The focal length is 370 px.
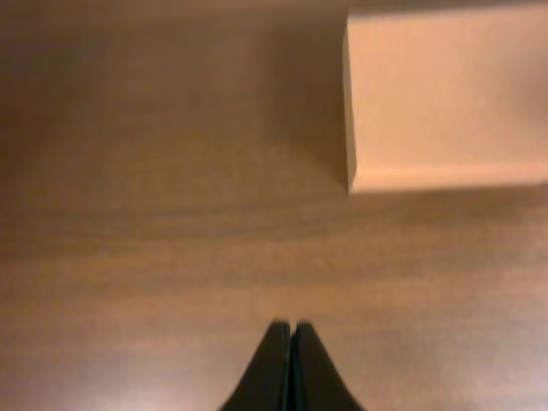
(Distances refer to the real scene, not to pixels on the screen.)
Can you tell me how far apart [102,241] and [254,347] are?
20.2cm

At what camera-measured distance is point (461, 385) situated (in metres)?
0.342

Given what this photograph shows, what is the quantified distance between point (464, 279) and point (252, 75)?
0.315 m

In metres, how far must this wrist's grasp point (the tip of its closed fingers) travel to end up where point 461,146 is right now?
0.243

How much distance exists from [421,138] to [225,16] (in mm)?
290

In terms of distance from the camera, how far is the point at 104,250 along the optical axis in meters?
0.416

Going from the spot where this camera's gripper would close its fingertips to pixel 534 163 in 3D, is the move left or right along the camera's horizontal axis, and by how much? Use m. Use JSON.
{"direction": "right", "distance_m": 0.193}

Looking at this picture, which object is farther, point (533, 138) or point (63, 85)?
point (63, 85)

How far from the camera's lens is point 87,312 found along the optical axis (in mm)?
408

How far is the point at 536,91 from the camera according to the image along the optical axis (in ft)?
0.902

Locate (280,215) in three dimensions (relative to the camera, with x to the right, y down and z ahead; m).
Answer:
(0.007, 0.010, 0.394)

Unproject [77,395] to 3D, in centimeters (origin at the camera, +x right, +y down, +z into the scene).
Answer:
(-20.4, 19.8, 39.6)

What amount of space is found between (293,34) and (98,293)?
36.0cm

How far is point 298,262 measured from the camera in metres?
0.384

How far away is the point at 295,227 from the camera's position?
1.279 feet

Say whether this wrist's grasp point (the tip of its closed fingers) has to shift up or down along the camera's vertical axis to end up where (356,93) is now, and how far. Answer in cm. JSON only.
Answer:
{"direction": "up", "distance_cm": 12.5}

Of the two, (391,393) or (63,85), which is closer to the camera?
(391,393)

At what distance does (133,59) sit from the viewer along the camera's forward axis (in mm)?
450

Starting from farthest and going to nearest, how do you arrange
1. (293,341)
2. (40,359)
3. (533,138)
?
(40,359) → (533,138) → (293,341)

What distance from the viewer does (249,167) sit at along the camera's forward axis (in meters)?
0.407

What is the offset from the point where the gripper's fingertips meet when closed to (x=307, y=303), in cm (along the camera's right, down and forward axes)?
(2.9, 6.5, 28.1)

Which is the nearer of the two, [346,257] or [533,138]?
[533,138]

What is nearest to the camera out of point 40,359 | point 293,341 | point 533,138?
point 293,341

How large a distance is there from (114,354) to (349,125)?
0.333 meters

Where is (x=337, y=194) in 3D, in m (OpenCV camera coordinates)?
(0.067, -0.012, 0.389)

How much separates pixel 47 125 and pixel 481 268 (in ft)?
1.666

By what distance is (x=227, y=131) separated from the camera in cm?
41.7
